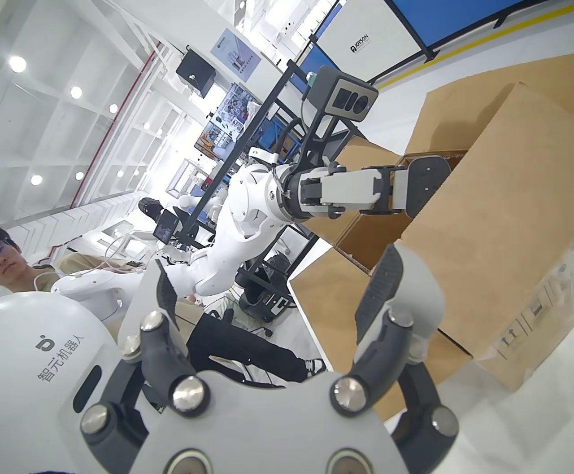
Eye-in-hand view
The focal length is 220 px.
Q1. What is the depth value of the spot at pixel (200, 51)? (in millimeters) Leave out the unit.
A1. 2890

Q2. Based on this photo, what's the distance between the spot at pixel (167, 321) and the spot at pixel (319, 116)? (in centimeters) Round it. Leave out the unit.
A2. 21

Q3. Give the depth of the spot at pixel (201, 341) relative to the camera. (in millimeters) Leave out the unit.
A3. 923

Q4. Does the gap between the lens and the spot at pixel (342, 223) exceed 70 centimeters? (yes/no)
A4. no

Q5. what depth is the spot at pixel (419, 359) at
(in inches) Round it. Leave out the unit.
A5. 3

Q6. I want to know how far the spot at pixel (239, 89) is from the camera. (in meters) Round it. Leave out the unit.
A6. 2.97

